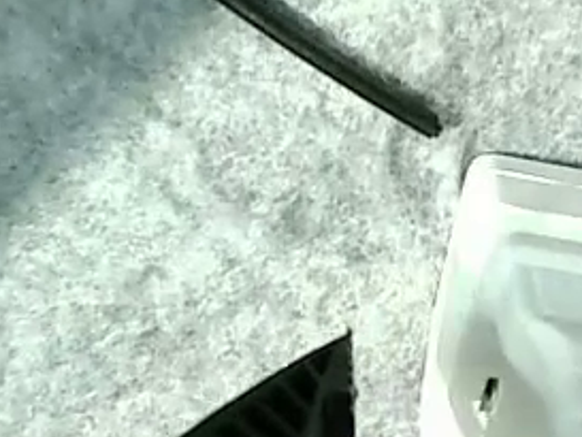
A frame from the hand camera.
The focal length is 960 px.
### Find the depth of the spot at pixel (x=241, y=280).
~15.9 cm

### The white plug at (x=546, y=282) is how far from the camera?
~12.5 cm

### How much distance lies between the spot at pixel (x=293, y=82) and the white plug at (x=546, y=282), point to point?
~4.7 cm

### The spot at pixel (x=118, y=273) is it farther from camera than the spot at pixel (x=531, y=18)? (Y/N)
Y

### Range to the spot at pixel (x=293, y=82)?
~14.2 cm

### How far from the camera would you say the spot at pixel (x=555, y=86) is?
~13.7 cm

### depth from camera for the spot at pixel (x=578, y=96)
~13.7 cm

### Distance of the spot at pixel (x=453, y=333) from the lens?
~13.8 cm

